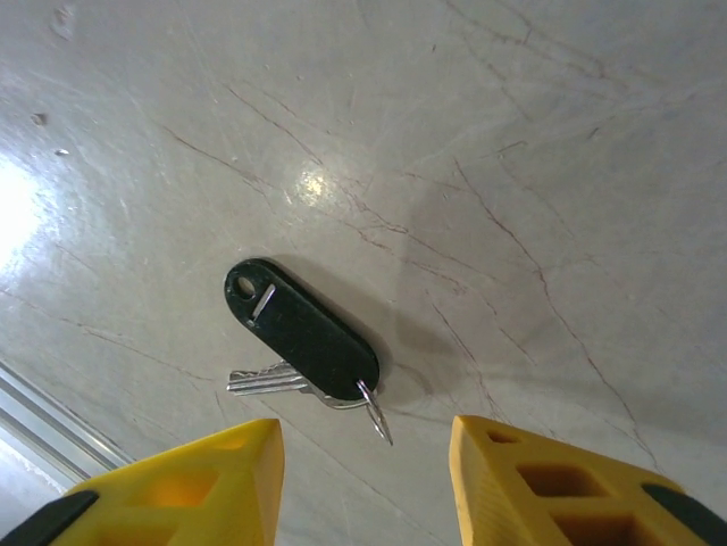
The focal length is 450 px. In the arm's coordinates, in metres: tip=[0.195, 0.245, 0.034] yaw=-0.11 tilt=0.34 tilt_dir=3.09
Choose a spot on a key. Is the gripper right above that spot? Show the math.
Key: at (301, 330)
Spot straight below the gripper: (398, 367)
Offset right in the image ≈ -0.025 m
Offset up in the image ≈ 0.008 m
Image right, in the arm's axes = (cos(yaw), sin(yaw)) = (cos(-0.11), sin(-0.11)) = (0.994, -0.110)
Image up, in the arm's axes = (-sin(yaw), cos(yaw)) = (0.110, 0.994)
Move = offset right * image right + offset up * image up = -0.025 * (0.994, -0.110) + 0.008 * (0.110, 0.994) = (-0.024, 0.011) m
New position = tip + move = (0.195, 0.245) + (-0.024, 0.011) = (0.171, 0.256) m
Distance to move = sqrt((-0.024)^2 + 0.011^2) = 0.026 m
Lined up (within 0.02 m)? 0.026 >= 0.02, so no
